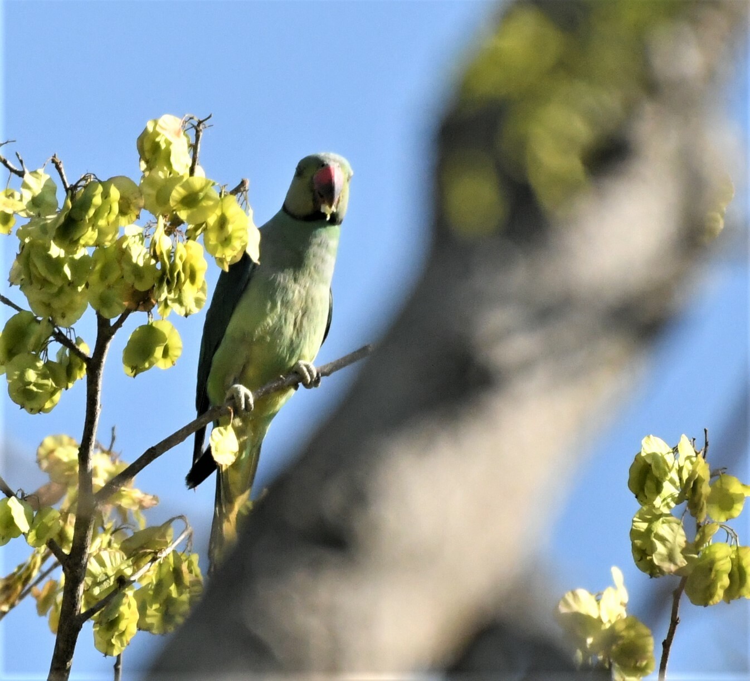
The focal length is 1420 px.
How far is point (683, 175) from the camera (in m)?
0.487
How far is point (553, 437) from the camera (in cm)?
48.2
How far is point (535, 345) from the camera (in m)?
0.481
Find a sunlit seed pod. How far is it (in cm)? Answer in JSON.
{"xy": [228, 232], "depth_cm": 68.9}
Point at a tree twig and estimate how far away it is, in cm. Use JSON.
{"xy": [215, 417], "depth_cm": 75.2}
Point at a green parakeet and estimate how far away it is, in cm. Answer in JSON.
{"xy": [268, 327], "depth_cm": 92.3}
